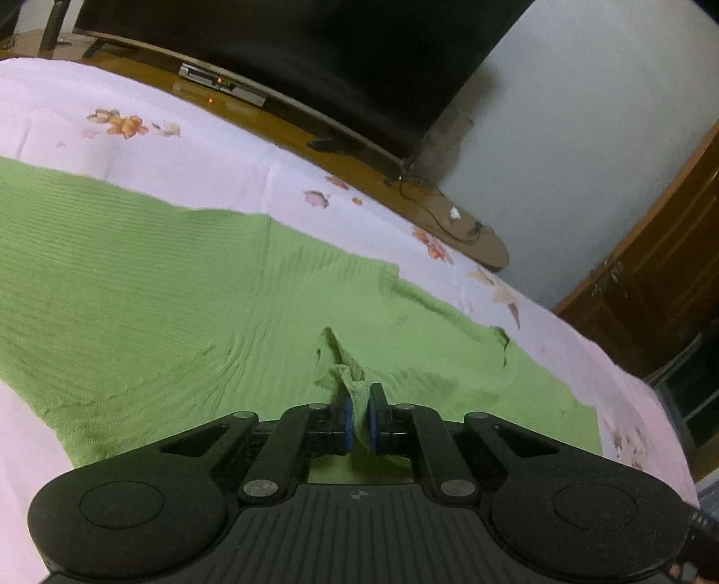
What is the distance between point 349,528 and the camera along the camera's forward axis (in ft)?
0.16

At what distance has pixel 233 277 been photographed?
18.1 cm

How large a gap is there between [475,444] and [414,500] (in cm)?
3.3

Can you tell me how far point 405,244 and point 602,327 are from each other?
51.13 inches

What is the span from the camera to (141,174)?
0.628 ft

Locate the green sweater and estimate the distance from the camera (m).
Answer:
[148,288], 0.141 m

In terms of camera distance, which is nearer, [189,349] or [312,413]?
[312,413]

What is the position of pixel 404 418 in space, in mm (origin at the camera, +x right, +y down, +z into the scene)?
(14, 35, 106)

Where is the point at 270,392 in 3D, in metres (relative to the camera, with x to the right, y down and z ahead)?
(-0.041, 0.038, 0.147)

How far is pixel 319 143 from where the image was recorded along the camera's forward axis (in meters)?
0.69

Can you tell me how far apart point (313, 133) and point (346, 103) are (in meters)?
0.11

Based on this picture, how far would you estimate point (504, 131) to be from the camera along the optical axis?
904 millimetres

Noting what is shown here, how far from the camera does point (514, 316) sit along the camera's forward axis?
40.9 cm

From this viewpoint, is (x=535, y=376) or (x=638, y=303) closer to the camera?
(x=535, y=376)

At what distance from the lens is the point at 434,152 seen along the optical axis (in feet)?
2.81

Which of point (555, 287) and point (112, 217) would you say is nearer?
point (112, 217)

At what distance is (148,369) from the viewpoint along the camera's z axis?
0.12 metres

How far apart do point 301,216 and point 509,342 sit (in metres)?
0.24
